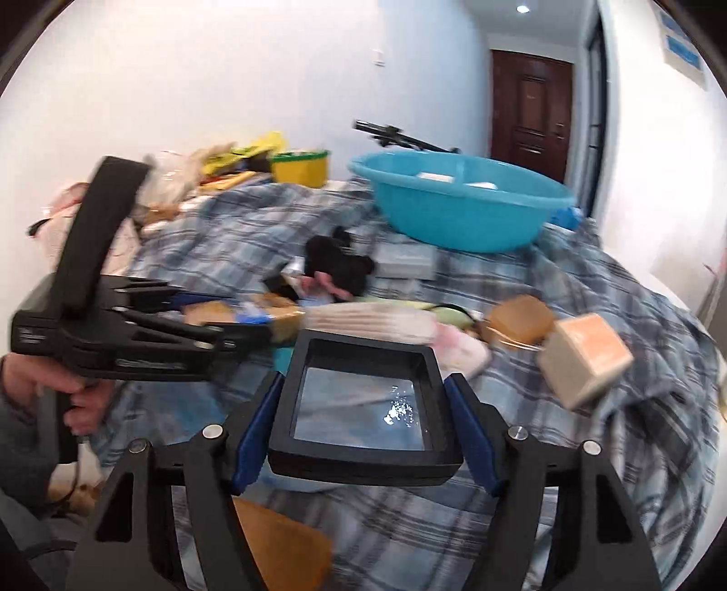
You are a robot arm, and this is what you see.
the depth at the point at (472, 393)? Answer in inches. Leave out the unit.
=> 4
Find the real distance, not the image one, between the point at (472, 393) and the point at (179, 483). Answer in inches. Leave out the unit.
=> 4
Give me the range from the camera to the point at (443, 493). Answer in inches. Leave out the unit.
=> 5
Which of the point at (417, 235) and the point at (427, 513) is at the front, depth-wise?
=> point at (427, 513)
Report the point-to-point distance between the point at (357, 97) and the point at (427, 513). Answer in inches. Leave out the unit.
=> 57
Taking the point at (179, 483) as the closer one, how much farther is the point at (336, 98)? Answer in inches. Leave out the unit.
=> 36
At what distance from the camera does the point at (357, 97) appear? Answer in inches. Leave out the unit.
=> 42
